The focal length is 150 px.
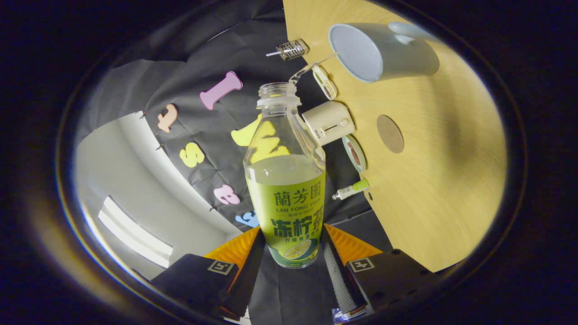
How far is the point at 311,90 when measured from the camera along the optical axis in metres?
0.645

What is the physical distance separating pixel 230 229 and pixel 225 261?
5.926 ft

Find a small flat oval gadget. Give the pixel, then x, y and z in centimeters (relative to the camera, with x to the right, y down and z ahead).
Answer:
(325, 82), at (11.6, -34.3, 43.6)

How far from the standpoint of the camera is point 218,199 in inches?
46.56

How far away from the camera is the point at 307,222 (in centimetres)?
9.7

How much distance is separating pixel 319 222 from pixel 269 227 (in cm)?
4.1

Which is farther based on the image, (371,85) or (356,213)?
(356,213)

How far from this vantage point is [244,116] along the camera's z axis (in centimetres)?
76.5

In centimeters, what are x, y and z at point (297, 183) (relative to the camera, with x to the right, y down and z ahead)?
(0.3, 1.3, 8.6)

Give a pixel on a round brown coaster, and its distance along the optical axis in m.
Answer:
(389,133), 0.291 m

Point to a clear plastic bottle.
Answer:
(285, 180)

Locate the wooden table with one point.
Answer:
[433, 189]

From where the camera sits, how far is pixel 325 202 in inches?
41.15

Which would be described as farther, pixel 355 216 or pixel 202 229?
pixel 202 229

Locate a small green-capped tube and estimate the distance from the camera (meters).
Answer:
(351,189), 0.676 meters

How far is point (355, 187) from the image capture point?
0.676m

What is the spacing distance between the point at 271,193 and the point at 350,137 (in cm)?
55.0

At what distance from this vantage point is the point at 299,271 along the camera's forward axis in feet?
2.748

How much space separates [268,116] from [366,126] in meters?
0.427

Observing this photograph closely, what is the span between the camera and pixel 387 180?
16.68 inches

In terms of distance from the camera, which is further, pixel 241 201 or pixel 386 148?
pixel 241 201

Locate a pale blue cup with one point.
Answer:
(379,52)

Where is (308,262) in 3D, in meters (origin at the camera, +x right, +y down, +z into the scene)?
(0.016, 0.117, 0.119)
